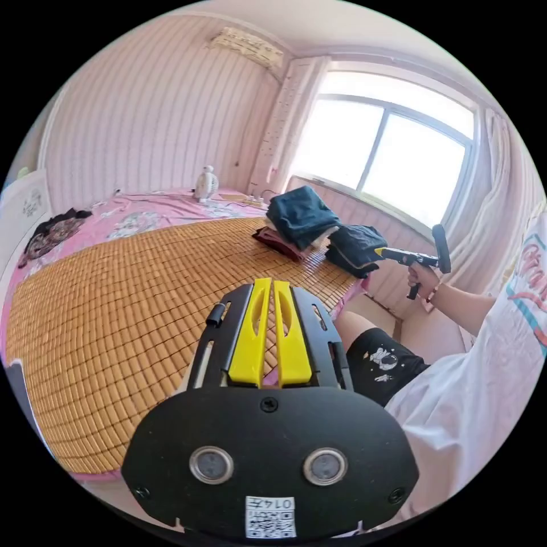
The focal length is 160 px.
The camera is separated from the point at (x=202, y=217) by 89 centimeters.
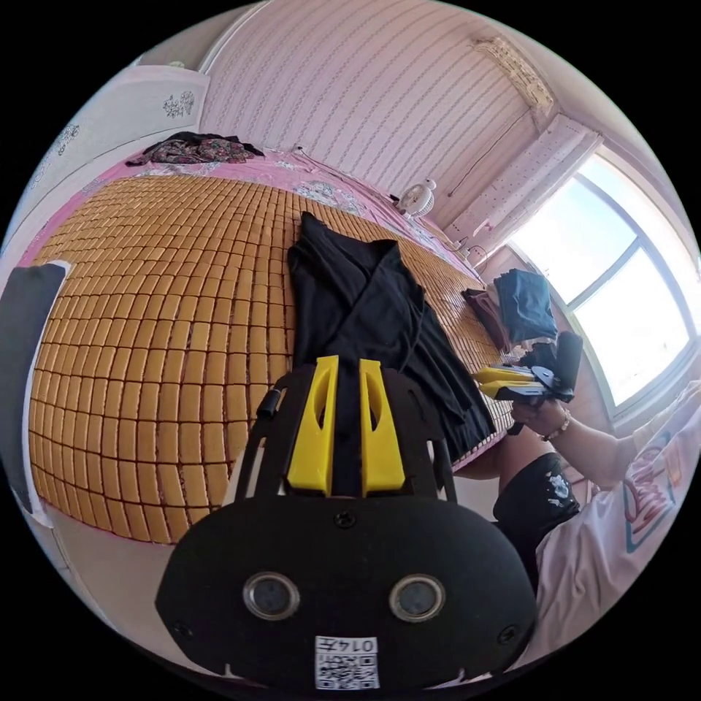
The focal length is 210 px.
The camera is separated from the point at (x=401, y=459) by 7 centimeters.
